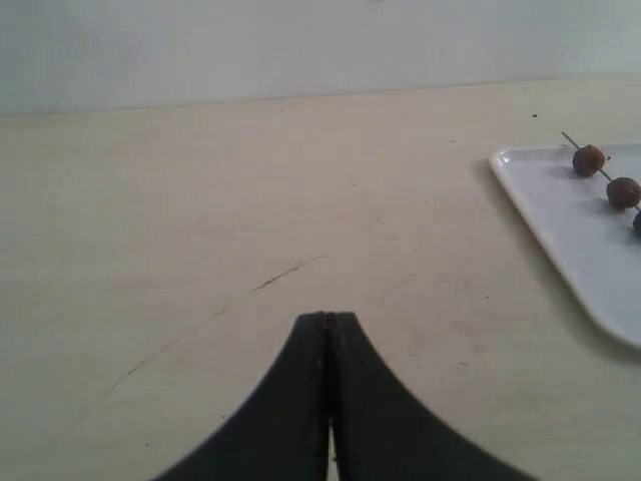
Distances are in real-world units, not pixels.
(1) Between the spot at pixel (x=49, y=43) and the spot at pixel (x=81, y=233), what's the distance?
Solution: about 28.9 centimeters
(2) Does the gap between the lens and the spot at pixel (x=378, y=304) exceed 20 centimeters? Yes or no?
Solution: yes
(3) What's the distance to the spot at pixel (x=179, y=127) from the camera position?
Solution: about 59.6 centimeters
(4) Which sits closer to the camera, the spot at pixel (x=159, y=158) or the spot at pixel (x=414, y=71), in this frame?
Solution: the spot at pixel (x=159, y=158)
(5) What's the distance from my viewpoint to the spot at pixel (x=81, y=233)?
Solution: about 43.2 centimeters
